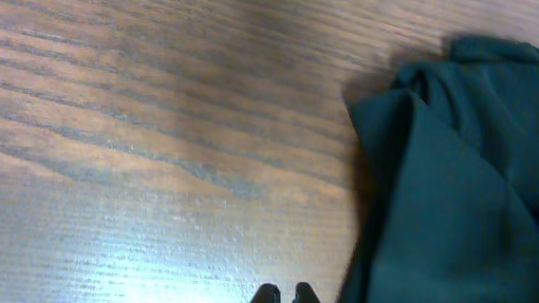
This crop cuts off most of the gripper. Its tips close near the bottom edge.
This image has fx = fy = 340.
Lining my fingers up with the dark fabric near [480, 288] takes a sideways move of 5.1 inches right.
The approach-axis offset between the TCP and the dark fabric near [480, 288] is 3.8 inches.
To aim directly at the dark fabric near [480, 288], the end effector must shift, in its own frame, down.
